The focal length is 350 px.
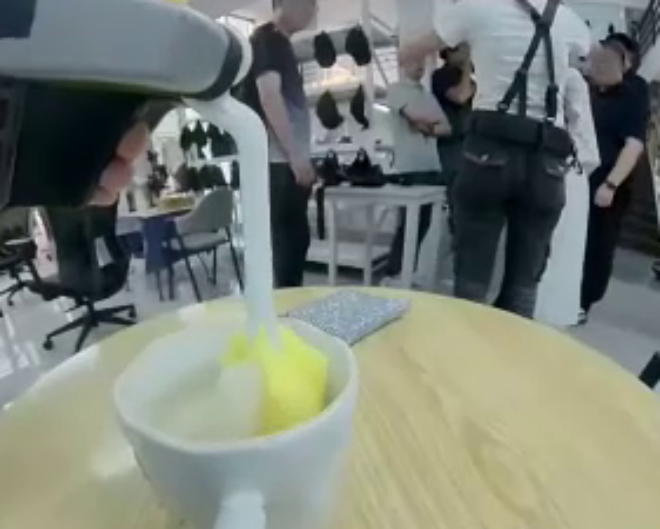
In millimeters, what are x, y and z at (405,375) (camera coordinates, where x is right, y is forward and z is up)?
(66, 296, -91)

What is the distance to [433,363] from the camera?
31.6 cm

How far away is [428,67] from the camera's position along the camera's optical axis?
97.62 inches

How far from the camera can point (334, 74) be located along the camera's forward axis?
2.51 meters

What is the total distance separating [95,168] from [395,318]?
0.34m

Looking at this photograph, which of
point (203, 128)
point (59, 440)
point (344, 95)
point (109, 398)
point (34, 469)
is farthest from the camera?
point (203, 128)

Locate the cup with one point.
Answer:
(236,436)

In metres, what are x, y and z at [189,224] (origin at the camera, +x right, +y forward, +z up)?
(-0.914, 2.296, 0.296)

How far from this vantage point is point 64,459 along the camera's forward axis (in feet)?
0.56

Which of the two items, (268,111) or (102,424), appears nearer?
(102,424)

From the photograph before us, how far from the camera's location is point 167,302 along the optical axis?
249.8 centimetres

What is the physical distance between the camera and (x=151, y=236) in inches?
94.59

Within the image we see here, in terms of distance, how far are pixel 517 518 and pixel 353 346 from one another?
0.21 metres

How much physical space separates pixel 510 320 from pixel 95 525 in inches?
17.84

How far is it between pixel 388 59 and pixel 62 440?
9.224ft

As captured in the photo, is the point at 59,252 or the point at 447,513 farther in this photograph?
the point at 59,252

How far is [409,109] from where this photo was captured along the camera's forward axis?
2413 mm

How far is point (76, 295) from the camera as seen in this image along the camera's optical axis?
65.29 inches
